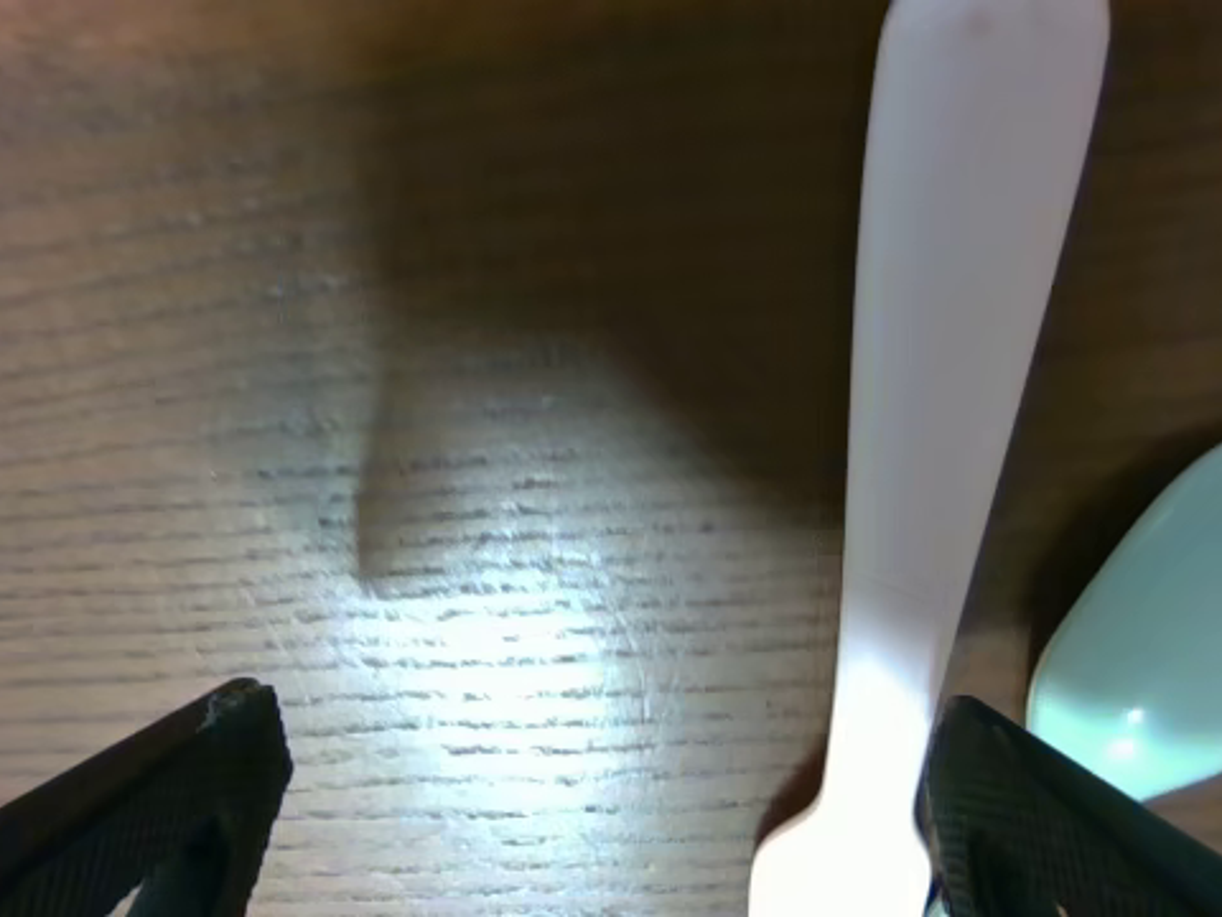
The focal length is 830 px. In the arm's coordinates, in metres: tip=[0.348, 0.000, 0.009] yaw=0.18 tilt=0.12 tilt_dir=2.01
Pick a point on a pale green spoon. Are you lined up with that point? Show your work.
Pale green spoon: at (1190, 612)
Where the gripper would land: (600, 656)
Error right in the picture ≈ 0.074 m
Error up in the picture ≈ 0.013 m
Picture right, in the arm's axes = (cos(yaw), sin(yaw)) = (cos(0.18), sin(0.18)) = (0.984, 0.179)
Picture up, in the arm's axes = (-sin(yaw), cos(yaw)) = (-0.179, 0.984)
Move = error right × picture right + error up × picture up = 0.074 × (0.984, 0.179) + 0.013 × (-0.179, 0.984) = (0.070, 0.026) m
New position = tip + move = (0.348, 0.000) + (0.070, 0.026) = (0.418, 0.026) m
Distance to move = √(0.070² + 0.026²) = 0.075 m
Lined up (within 0.02 m)? 0.075 ≥ 0.02, so no
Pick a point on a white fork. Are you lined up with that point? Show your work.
White fork: at (948, 383)
Where the gripper would land: (600, 656)
Error right in the picture ≈ 0.041 m
Error up in the picture ≈ 0.040 m
Picture right, in the arm's axes = (cos(yaw), sin(yaw)) = (cos(0.18), sin(0.18)) = (0.984, 0.179)
Picture up, in the arm's axes = (-sin(yaw), cos(yaw)) = (-0.179, 0.984)
Move = error right × picture right + error up × picture up = 0.041 × (0.984, 0.179) + 0.040 × (-0.179, 0.984) = (0.033, 0.047) m
New position = tip + move = (0.348, 0.000) + (0.033, 0.047) = (0.381, 0.047) m
Distance to move = √(0.033² + 0.047²) = 0.057 m
Lined up (within 0.02 m)? 0.057 ≥ 0.02, so no
